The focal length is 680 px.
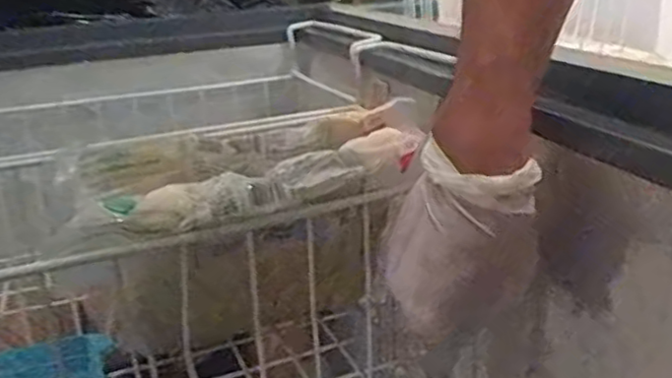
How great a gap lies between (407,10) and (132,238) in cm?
114.7

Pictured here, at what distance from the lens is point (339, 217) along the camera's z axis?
1.322ft

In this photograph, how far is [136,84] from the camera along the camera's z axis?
72.7cm

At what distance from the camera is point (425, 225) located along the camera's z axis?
35.3 cm

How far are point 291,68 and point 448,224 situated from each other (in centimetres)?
46.1

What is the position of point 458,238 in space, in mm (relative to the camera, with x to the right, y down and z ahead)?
(62, 25, 342)

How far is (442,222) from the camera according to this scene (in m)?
0.345

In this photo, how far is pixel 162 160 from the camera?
38.3 centimetres

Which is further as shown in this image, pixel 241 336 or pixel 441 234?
pixel 241 336

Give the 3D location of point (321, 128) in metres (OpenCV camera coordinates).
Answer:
(-0.009, -0.037, 0.416)

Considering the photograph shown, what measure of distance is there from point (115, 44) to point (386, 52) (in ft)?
1.069

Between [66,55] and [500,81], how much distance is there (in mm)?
534

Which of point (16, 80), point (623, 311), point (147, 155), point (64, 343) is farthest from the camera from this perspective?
point (16, 80)

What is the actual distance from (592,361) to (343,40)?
0.487 metres

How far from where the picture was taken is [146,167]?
14.97 inches

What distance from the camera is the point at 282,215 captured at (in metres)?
0.379

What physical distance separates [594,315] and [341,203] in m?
0.149

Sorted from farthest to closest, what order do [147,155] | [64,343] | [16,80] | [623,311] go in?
[16,80]
[64,343]
[147,155]
[623,311]

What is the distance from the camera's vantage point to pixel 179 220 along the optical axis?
35.4cm

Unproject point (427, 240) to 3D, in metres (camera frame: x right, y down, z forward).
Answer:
(0.047, 0.027, 0.353)

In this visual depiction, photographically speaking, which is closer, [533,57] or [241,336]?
[533,57]

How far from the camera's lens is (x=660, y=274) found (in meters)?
0.293
